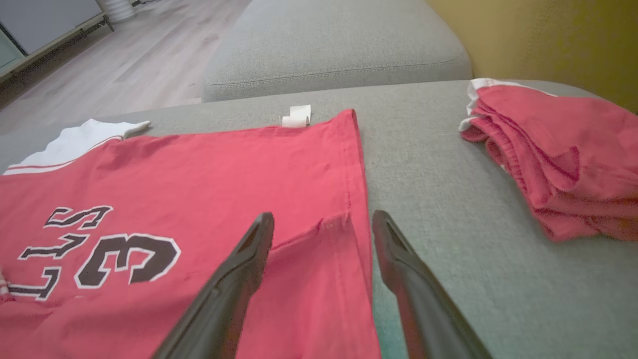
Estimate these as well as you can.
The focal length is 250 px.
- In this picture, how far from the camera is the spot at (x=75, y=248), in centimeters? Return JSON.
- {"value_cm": 19.0}
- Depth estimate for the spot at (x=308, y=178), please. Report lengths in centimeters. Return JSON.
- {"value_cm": 21.2}
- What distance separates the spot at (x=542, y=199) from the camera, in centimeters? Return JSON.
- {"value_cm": 15.2}
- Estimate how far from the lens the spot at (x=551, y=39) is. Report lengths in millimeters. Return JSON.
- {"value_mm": 351}
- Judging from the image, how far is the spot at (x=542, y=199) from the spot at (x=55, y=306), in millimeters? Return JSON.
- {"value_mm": 340}
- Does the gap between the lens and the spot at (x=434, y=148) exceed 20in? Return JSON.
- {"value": false}
